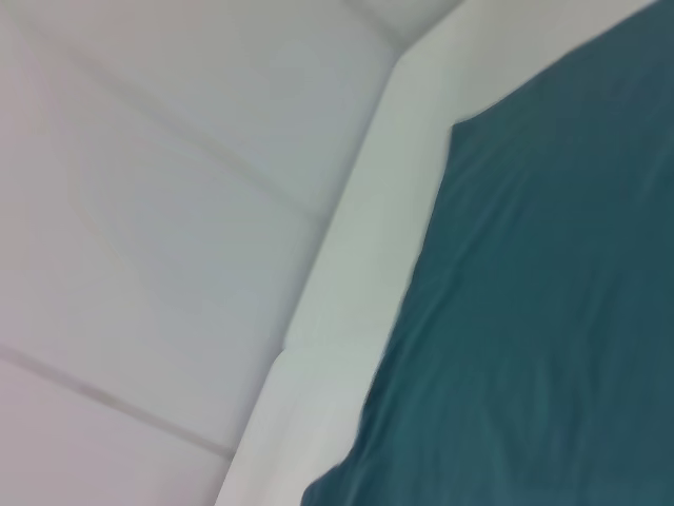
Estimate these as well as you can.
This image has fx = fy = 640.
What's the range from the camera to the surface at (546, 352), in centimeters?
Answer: 47.4 centimeters
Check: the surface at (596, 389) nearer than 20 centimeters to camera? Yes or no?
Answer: No
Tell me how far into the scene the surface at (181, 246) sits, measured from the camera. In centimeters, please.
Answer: 94.4 centimeters
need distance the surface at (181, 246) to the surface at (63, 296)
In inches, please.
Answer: 6.9 inches
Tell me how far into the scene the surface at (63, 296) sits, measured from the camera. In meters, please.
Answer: 0.851 meters
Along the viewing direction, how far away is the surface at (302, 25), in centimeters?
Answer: 111.3 centimeters
